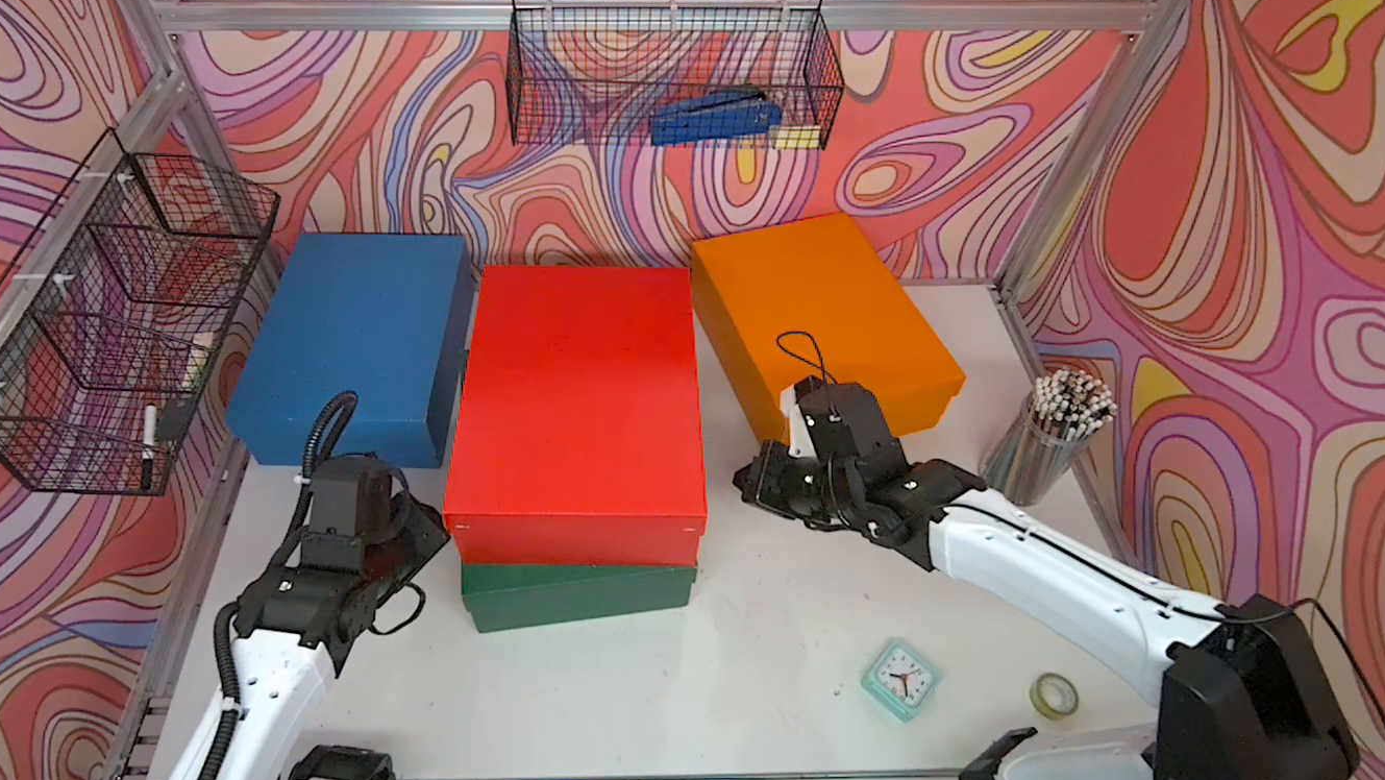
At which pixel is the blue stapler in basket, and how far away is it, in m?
(734, 112), 0.878 m
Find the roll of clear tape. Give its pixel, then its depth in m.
(1052, 698), 0.831 m
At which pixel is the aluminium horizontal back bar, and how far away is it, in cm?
(1114, 16), 91.7 cm
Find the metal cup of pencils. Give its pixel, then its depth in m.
(1066, 407), 0.855 m
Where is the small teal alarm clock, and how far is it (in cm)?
(896, 678), 82.5 cm
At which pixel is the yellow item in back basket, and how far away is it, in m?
(787, 137), 0.859 m
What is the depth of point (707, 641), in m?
0.889
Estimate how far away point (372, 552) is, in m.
0.651
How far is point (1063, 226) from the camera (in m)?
1.136
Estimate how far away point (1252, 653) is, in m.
0.464
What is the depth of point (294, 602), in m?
0.549
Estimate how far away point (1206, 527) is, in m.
0.861
